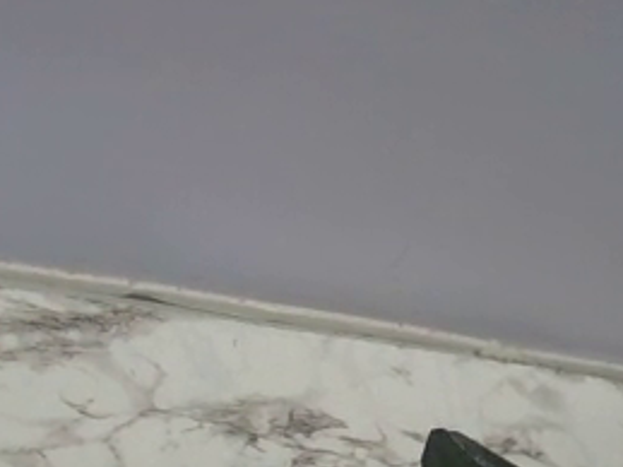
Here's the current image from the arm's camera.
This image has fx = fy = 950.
Checking: how far is pixel column 405, row 126 from my camera right now in centimetres? No need to be exact. Reply in plain English.
Pixel column 405, row 126 lies at roughly 55 cm from the camera.
Which one's nearer, pixel column 241, row 451 or pixel column 559, row 422? Reply in plain English.
Depth-wise, of pixel column 241, row 451 and pixel column 559, row 422, the nearer is pixel column 241, row 451.
Is the camera more than 30 cm away from pixel column 621, row 213? Reply YES or NO.
YES
what is distance of pixel column 446, row 128 to the camera
I need it in centimetres. No need to be exact. Reply in plain English.
The estimated depth of pixel column 446, row 128 from the camera is 56 cm.
Need depth of pixel column 150, row 232 from the camera. I need it in centimetres. No need to be exact. Reply in plain English.
Pixel column 150, row 232 appears at a camera distance of 60 cm.
Roughly how far is pixel column 150, row 232 from pixel column 241, row 451 in the actual scene in centimetres? No need to be exact. Reply in plain English.
Between pixel column 150, row 232 and pixel column 241, row 451, the distance is 15 cm.
What distance is pixel column 208, row 155 from the camera at in centimetres? No need to be exact. Reply in plain English.
The distance between the lens and pixel column 208, row 155 is 56 cm.
